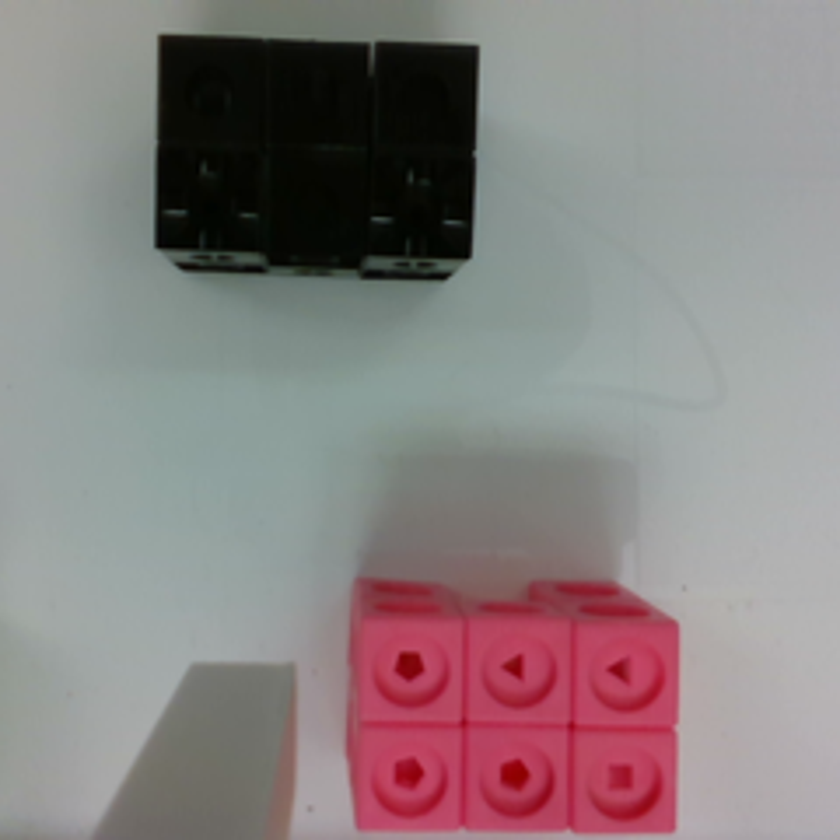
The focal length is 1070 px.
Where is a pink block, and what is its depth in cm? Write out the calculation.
Position in the image: (624, 771)
Edges: (575, 780), (673, 780)
Apparent size = 673 - 575 = 98 px
True size ≈ 1.8 cm
Distance = focal length × true size / apparent size = 1070 × 1.8 / 98 = 19.7 cm
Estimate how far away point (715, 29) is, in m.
0.23
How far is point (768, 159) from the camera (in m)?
0.23
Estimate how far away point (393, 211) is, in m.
0.20
